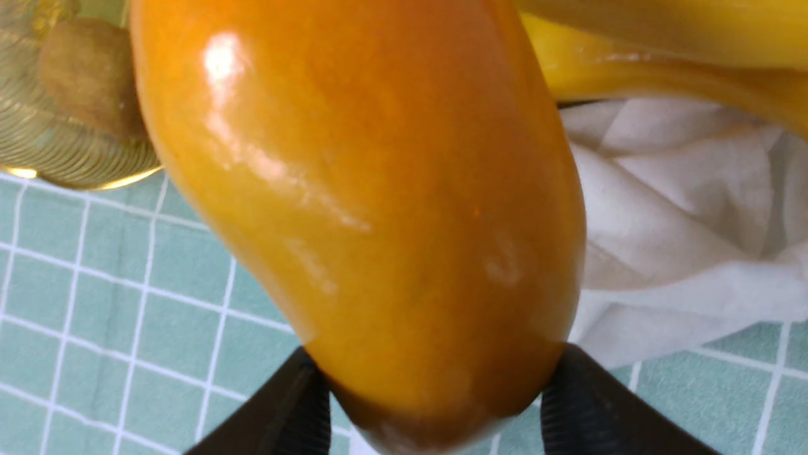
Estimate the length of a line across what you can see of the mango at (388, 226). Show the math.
Physical size ≈ 5.8 cm
Endpoints: (210, 226), (585, 226)
Apparent size = 585 − 210 = 375 px
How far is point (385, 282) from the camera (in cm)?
7.8
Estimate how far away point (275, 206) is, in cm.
7.5
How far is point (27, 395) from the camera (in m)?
0.320
